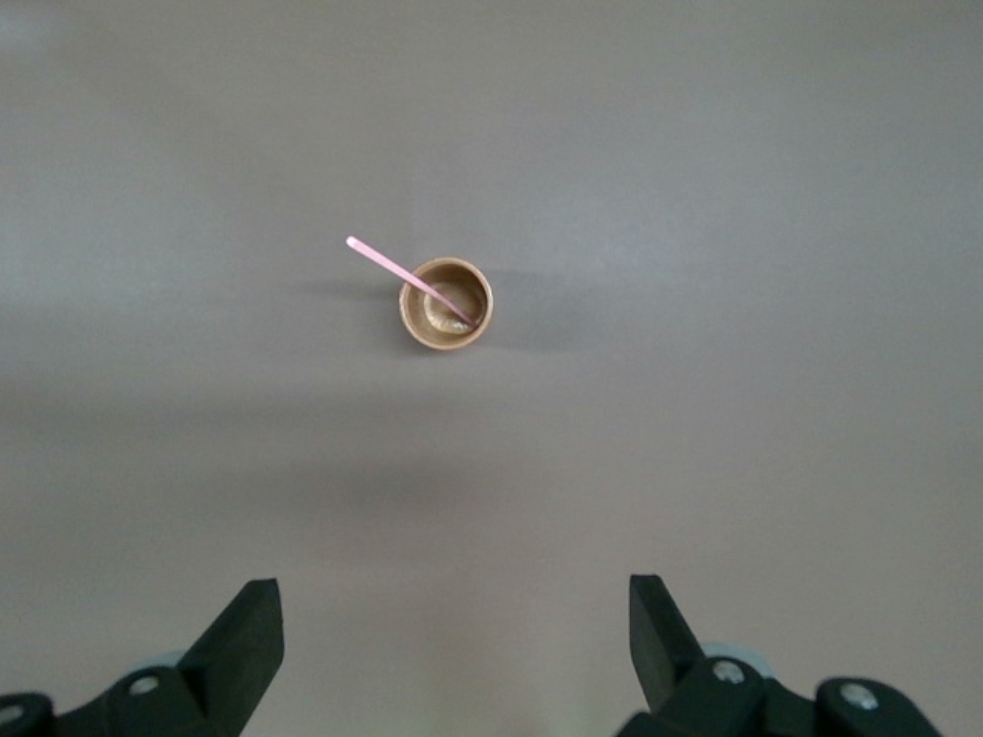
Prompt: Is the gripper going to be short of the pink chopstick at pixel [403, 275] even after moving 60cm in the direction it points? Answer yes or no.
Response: No.

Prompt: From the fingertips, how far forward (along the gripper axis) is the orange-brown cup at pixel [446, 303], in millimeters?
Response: Approximately 416mm.

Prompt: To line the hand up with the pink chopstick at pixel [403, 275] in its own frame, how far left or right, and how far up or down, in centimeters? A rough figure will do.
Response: Left 6cm / up 10cm.

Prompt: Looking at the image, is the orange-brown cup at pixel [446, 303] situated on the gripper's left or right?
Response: Left.

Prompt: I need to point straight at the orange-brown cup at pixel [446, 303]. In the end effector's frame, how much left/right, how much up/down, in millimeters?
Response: Left 32mm / up 77mm.

